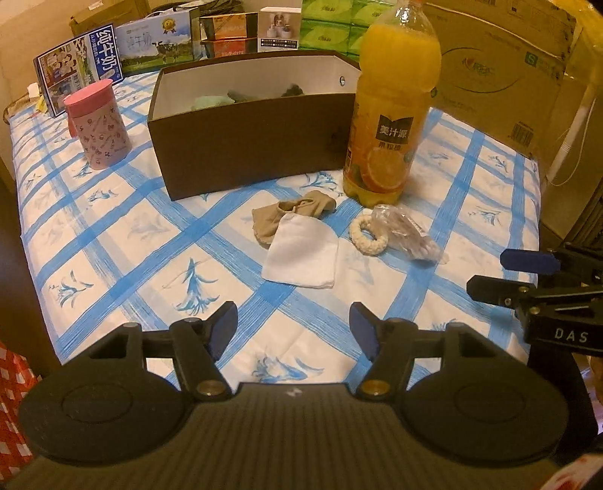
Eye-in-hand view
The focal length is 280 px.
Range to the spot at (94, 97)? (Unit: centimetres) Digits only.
30.4
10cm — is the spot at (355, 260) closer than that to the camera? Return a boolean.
false
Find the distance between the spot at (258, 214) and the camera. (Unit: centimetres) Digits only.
31.4
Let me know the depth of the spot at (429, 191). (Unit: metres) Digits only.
0.377
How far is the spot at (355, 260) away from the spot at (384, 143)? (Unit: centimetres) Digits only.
13.1
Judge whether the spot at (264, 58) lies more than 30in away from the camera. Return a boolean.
false
